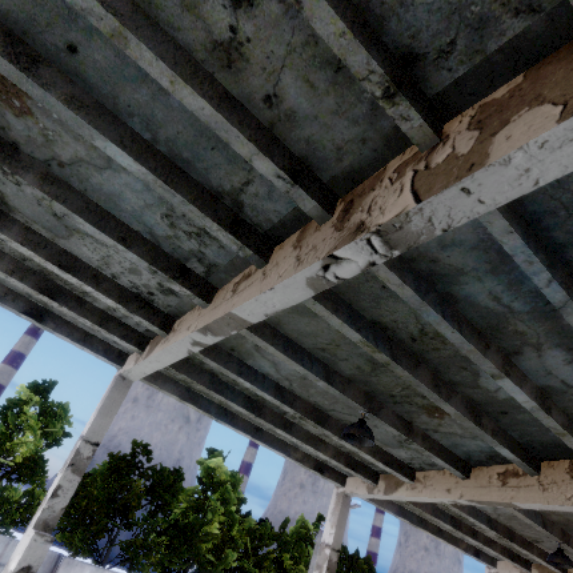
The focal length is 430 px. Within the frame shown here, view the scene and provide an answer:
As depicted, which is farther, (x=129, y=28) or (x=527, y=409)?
(x=527, y=409)

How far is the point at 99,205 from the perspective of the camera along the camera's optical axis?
5.09 m

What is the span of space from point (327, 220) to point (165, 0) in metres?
2.01

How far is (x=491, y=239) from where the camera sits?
4.05m

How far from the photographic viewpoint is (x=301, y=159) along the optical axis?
3965mm

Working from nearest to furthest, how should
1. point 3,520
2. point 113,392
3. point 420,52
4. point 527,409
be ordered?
point 420,52, point 527,409, point 113,392, point 3,520

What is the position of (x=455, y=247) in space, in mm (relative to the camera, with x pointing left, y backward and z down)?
(-1647, -4216, -356)

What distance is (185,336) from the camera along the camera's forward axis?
220 inches

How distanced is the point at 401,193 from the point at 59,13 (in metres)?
2.99

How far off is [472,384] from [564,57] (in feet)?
14.2

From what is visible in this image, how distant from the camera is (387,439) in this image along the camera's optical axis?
7.88 m

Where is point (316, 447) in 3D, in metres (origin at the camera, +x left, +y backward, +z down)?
(-0.63, -8.53, 3.38)

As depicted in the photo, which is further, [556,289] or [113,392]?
[113,392]

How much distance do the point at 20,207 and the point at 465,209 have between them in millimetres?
5236

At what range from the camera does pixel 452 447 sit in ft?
24.4

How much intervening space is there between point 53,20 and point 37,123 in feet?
3.68

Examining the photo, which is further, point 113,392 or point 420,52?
point 113,392

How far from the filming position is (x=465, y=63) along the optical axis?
3040mm

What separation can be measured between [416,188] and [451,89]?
77 cm

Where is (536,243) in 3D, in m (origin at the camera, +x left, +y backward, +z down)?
(-2.20, -3.79, -0.36)

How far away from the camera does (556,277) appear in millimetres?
3852

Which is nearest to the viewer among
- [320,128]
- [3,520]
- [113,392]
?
[320,128]

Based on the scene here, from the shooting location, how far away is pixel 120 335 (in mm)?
6951
